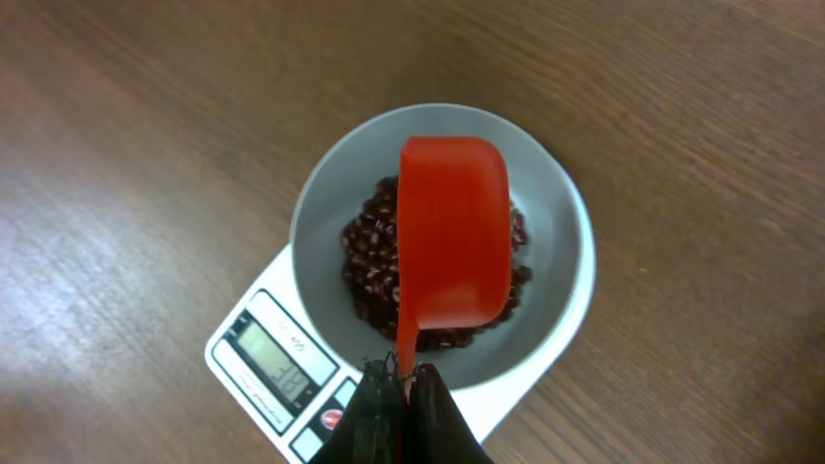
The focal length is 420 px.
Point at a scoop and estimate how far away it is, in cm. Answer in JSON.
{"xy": [442, 226], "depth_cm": 10.0}
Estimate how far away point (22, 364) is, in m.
0.295
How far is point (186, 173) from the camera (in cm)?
30.0
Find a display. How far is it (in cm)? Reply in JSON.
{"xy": [262, 348], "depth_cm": 24.6}
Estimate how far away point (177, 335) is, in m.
0.277
